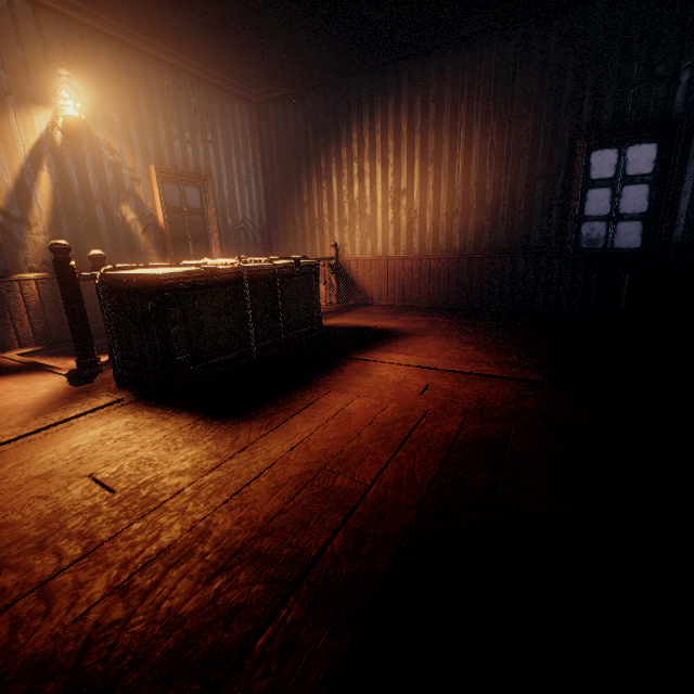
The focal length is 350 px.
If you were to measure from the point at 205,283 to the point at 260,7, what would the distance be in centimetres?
400

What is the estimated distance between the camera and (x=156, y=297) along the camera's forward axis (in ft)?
8.50

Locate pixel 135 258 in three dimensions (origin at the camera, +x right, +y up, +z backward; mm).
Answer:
(-3090, 1288, -5059)

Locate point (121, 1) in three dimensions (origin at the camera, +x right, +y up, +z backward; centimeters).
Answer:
(-268, 412, -414)

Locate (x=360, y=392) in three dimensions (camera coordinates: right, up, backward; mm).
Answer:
(99, -329, -2533)

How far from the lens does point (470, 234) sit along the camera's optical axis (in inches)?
214

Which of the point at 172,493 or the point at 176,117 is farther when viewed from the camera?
the point at 176,117

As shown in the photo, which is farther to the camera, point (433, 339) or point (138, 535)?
point (433, 339)

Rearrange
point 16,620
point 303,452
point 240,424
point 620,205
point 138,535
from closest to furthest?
point 16,620 → point 138,535 → point 303,452 → point 240,424 → point 620,205

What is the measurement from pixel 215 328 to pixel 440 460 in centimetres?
218

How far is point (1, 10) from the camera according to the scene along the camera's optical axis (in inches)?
143

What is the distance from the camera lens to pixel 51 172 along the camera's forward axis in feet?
13.6

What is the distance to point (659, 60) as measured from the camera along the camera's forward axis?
13.1 feet

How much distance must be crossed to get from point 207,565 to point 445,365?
2282mm

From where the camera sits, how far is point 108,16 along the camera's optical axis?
14.4 ft

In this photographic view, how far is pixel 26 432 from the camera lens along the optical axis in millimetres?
2080

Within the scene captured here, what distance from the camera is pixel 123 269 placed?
9.62 ft

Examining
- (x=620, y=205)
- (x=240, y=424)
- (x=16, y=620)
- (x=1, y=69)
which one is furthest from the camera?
(x=620, y=205)

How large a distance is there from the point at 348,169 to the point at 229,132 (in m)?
2.27

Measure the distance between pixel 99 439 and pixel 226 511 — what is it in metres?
1.12

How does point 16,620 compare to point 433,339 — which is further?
point 433,339

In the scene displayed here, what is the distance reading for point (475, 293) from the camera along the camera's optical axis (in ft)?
18.3

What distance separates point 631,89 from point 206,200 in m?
6.12
